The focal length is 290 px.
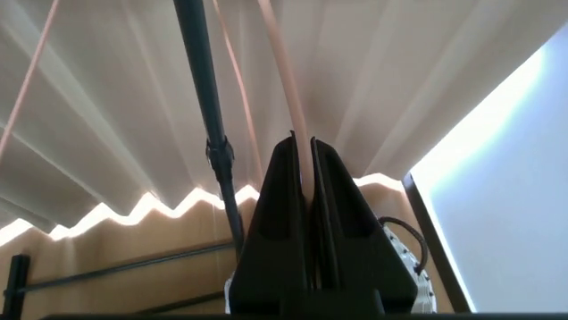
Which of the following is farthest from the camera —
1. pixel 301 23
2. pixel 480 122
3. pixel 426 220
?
pixel 426 220

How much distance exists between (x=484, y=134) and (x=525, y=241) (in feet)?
1.022

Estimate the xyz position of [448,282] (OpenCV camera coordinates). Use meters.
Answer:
(0.589, 0.437, 1.037)

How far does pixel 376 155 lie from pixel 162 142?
2.392 ft

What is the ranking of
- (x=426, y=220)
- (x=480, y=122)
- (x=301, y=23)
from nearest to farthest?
(x=301, y=23) < (x=480, y=122) < (x=426, y=220)

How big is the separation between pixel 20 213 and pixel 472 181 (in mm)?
1398

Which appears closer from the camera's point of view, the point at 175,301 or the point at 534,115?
the point at 534,115

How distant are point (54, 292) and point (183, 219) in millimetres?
451

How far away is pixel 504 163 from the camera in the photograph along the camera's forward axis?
0.797 meters

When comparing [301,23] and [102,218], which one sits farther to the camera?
[102,218]

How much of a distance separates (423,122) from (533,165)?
0.301 metres

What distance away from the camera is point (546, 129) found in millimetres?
686

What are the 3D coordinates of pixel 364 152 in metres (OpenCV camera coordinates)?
(0.289, -0.027, 1.050)

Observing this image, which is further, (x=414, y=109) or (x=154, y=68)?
(x=414, y=109)

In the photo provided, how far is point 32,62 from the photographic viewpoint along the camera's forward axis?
0.490 metres

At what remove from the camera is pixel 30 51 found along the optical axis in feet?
1.591

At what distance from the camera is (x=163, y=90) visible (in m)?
0.657

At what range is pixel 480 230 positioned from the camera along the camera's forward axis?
35.98 inches

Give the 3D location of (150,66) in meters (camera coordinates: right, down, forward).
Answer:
(-0.272, -0.190, 0.589)

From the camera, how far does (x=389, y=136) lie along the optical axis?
3.200 ft

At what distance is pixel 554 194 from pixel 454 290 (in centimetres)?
49.9

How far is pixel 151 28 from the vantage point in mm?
515

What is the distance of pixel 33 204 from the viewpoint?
885 mm
